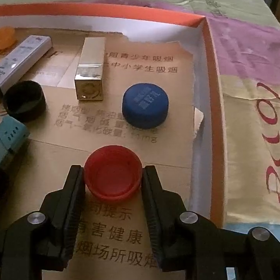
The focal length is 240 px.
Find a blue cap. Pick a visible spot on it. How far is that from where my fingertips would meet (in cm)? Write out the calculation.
Where the fingertips would meet: pixel (116, 176), depth: about 12.9 cm
Blue cap: pixel (144, 104), depth: about 14.6 cm
Ahead = object depth - fingertip depth = 14.6 - 12.9 = 1.7 cm
Right of the fingertips: about 1.7 cm
Down from the fingertips: about -4.1 cm
Straight-line distance = sqrt(ahead^2 + right^2 + down^2) = sqrt(1.7^2 + 1.7^2 + (-4.1)^2) = 4.8 cm
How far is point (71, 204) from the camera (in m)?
0.089
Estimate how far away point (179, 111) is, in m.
0.161
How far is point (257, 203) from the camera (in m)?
0.118
